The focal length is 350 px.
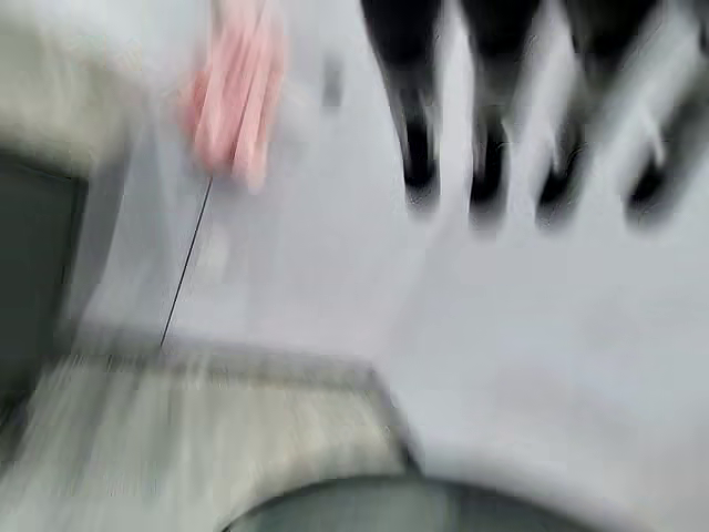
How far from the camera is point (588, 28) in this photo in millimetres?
85

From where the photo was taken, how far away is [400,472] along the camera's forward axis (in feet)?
0.814

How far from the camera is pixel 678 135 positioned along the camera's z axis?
14.5 cm

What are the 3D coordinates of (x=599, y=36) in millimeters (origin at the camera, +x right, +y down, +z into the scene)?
(59, -63, 86)

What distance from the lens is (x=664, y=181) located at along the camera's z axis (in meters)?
0.152

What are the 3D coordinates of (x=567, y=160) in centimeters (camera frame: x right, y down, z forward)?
(5.2, -3.2, 8.8)

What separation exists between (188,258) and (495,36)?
91.4 centimetres

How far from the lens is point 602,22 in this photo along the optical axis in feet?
0.273

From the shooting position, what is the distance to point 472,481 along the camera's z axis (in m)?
0.244

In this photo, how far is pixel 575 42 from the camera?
0.301 feet

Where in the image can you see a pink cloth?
(234,89)

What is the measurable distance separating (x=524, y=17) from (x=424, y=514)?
0.252 meters

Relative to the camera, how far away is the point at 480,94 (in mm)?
65
